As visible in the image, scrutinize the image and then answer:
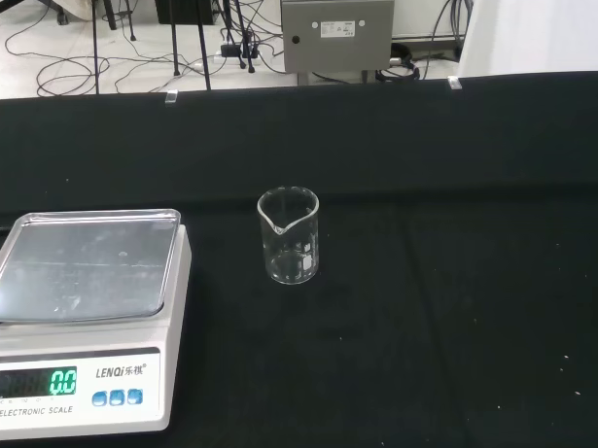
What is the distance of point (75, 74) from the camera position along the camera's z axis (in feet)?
9.09

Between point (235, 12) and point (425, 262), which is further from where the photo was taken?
point (235, 12)

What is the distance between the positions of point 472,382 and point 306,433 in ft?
0.56

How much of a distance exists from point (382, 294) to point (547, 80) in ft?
2.03

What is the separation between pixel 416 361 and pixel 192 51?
260.5cm

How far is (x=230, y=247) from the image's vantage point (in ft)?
2.43

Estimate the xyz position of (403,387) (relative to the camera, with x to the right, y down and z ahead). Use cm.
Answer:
(10.2, 16.0, 58.3)

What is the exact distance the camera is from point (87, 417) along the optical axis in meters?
0.53

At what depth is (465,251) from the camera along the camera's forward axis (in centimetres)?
72.9

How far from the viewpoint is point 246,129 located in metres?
0.95

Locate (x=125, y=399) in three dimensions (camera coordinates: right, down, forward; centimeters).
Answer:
(-15.5, 15.8, 53.6)

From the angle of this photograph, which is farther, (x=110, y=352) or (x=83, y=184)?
(x=83, y=184)

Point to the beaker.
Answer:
(288, 235)

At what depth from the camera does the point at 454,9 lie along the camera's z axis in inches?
107.87

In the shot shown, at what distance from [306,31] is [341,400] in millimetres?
2029

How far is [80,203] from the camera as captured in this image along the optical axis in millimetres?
813

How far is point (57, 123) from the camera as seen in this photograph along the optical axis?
3.200 ft

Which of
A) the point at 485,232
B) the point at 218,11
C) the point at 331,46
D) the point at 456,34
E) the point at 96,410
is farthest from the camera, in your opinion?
the point at 218,11
